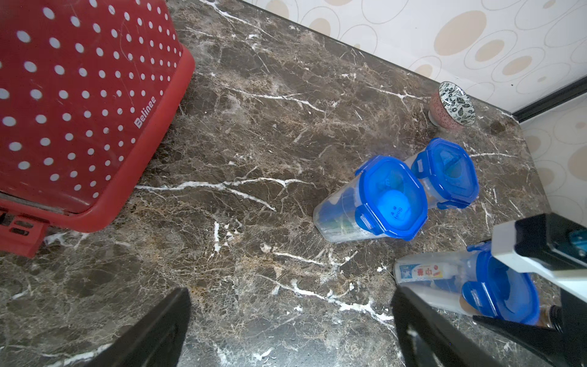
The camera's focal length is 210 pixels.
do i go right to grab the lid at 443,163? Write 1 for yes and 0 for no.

1

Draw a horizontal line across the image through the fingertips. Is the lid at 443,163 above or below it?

Above.

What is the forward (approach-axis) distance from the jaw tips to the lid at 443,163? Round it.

0.18 m.

